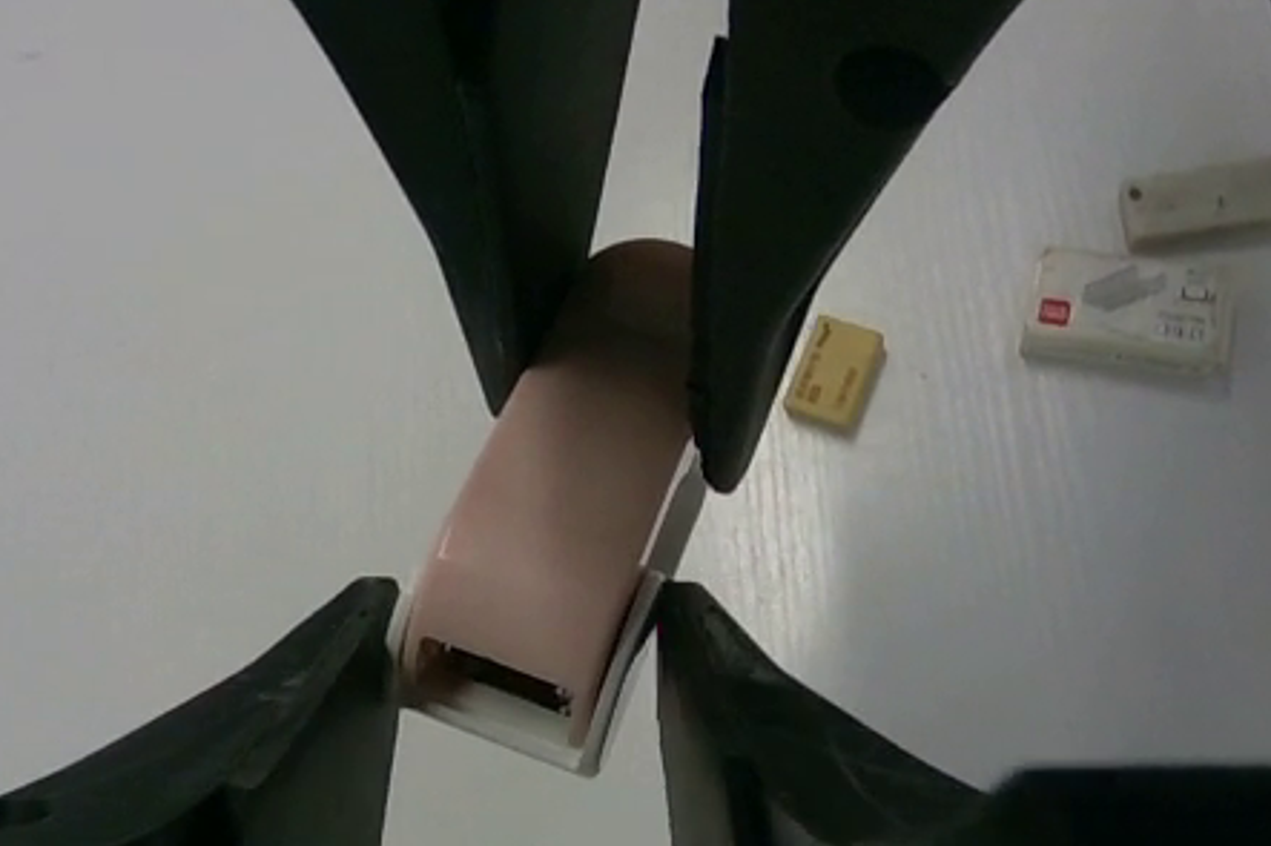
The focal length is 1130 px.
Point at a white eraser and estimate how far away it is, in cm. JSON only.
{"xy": [1220, 202], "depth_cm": 33.1}
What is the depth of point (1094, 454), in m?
0.33
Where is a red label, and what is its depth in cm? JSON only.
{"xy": [1054, 314], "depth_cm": 33.3}
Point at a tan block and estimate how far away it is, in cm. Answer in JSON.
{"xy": [836, 371], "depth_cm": 35.1}
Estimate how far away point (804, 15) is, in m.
0.07
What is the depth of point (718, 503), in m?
0.36
